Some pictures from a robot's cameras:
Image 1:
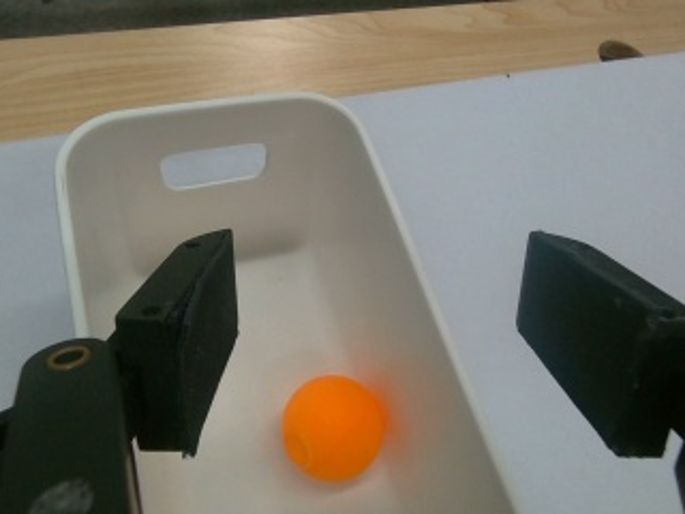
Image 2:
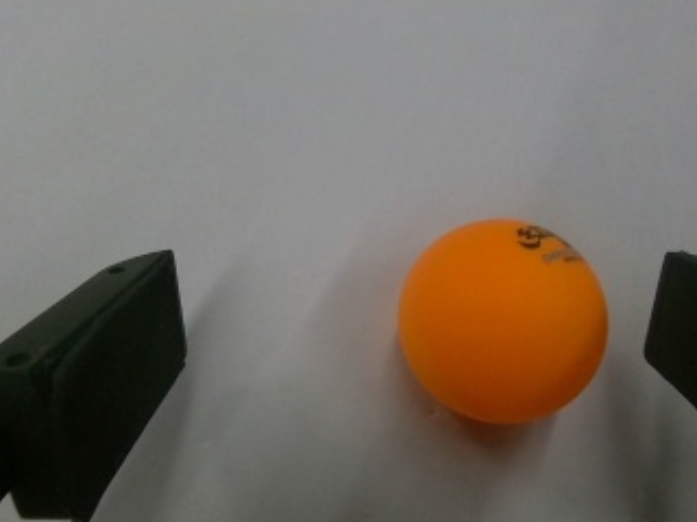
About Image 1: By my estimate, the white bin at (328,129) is 17.3 centimetres from the camera.
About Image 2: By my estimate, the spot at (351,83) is 14.3 centimetres from the camera.
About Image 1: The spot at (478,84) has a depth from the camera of 33.1 centimetres.
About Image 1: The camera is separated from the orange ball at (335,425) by 18.0 centimetres.
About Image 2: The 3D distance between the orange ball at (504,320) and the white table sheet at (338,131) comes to 7.9 centimetres.
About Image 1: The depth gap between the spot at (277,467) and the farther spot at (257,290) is 3.1 centimetres.
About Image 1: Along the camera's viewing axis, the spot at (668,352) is 7.3 centimetres out.
